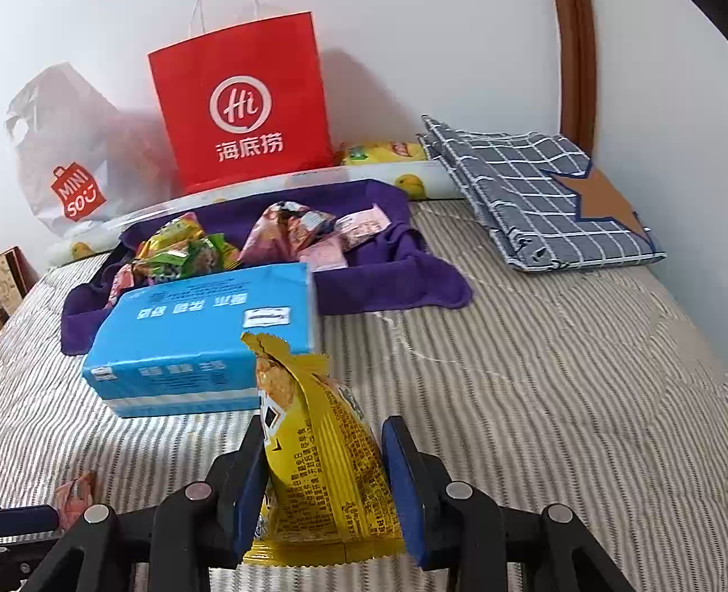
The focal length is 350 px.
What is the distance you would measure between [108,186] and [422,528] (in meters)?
0.546

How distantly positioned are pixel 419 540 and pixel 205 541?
0.049 metres

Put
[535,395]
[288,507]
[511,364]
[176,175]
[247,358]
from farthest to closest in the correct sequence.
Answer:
1. [176,175]
2. [511,364]
3. [535,395]
4. [247,358]
5. [288,507]

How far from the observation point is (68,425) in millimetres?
188

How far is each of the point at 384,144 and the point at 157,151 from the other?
14.42 inches

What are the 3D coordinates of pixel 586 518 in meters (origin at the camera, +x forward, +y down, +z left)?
(0.135, 0.116, -0.130)

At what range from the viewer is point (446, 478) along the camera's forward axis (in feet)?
0.274

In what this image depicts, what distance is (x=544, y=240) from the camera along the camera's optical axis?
0.314 meters

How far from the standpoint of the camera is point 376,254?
1.078ft

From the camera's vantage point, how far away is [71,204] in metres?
0.390

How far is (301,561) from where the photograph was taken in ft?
0.298

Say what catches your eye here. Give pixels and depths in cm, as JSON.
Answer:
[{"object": "crinkly yellow foil snack packet", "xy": [328, 453], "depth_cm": 8.7}, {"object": "checked pillow", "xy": [537, 203], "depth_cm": 37.7}, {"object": "purple towel", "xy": [390, 276], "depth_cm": 26.7}]

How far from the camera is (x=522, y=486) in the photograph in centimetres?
15.8

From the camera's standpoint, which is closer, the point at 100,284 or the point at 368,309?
the point at 368,309

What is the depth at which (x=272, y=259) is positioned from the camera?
30.1 centimetres

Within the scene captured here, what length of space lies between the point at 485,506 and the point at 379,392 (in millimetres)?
149

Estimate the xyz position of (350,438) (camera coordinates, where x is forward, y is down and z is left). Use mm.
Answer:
(92, 40, 3)

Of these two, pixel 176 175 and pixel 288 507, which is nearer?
pixel 288 507
